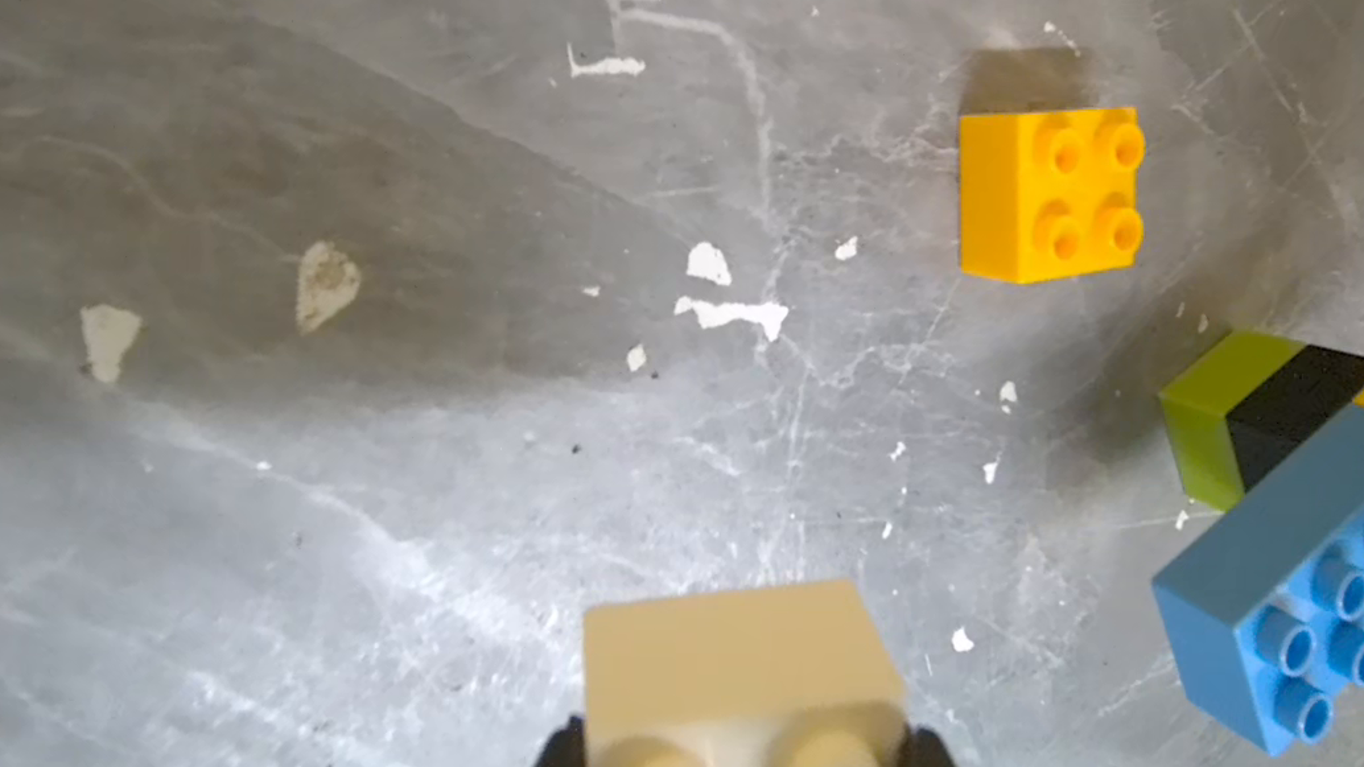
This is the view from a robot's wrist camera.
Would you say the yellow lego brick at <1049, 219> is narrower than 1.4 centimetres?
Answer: No
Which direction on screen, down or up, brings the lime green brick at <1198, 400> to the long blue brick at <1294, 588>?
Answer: Down
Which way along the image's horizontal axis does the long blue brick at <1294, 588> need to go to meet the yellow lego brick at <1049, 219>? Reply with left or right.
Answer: Left
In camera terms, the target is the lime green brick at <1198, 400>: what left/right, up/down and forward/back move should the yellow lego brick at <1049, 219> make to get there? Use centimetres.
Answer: 5.3 centimetres to the right, 3.8 centimetres down and 4.4 centimetres forward
